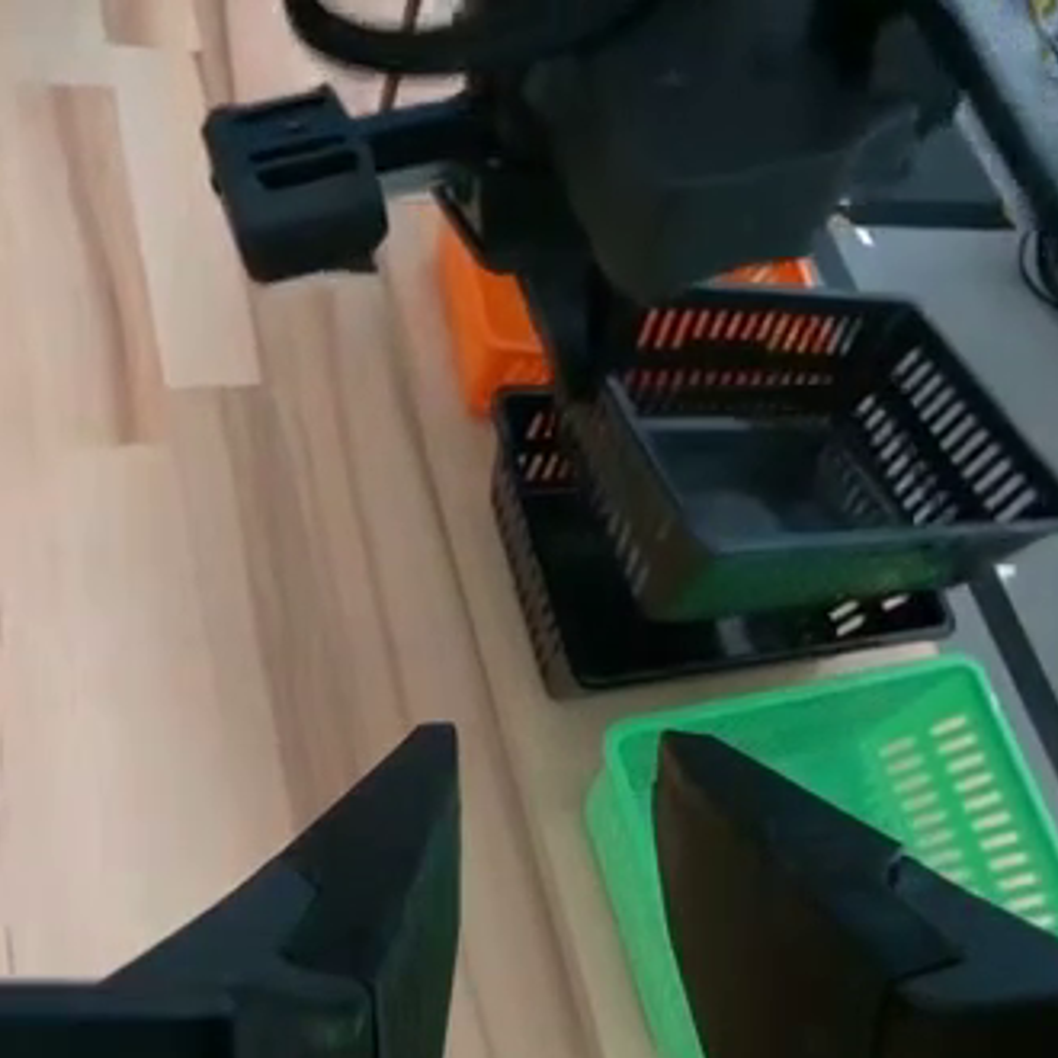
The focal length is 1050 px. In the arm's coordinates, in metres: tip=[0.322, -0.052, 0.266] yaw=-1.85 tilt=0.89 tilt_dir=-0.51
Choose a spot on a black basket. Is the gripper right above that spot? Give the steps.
Black basket: pixel (601, 646)
Going straight down, the gripper lands at: (274, 1030)
Error right in the picture ≈ 0.097 m
Error up in the picture ≈ 0.125 m
Picture right, in the arm's axes = (cos(yaw), sin(yaw)) = (cos(-1.85), sin(-1.85)) = (-0.276, -0.961)
Picture up, in the arm's axes = (-sin(yaw), cos(yaw)) = (0.961, -0.276)
Move = error right × picture right + error up × picture up = 0.097 × (-0.276, -0.961) + 0.125 × (0.961, -0.276) = (0.093, -0.128) m
Goal = tip + move = (0.322, -0.052) + (0.093, -0.128) = (0.415, -0.180) m
Length of the move = √(0.093² + (-0.128)²) = 0.158 m
Lined up (within 0.02 m)? 0.158 ≥ 0.02, so no
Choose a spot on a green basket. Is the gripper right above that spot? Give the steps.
Green basket: pixel (886, 738)
Going straight down, the gripper lands at: (274, 1030)
Error right in the picture ≈ 0.210 m
Error up in the picture ≈ 0.101 m
Picture right, in the arm's axes = (cos(yaw), sin(yaw)) = (cos(-1.85), sin(-1.85)) = (-0.276, -0.961)
Picture up, in the arm's axes = (-sin(yaw), cos(yaw)) = (0.961, -0.276)
Move = error right × picture right + error up × picture up = 0.210 × (-0.276, -0.961) + 0.101 × (0.961, -0.276) = (0.039, -0.230) m
Goal = tip + move = (0.322, -0.052) + (0.039, -0.230) = (0.361, -0.282) m
Length of the move = √(0.039² + (-0.230)²) = 0.233 m
Lined up (within 0.02 m)? 0.233 ≥ 0.02, so no
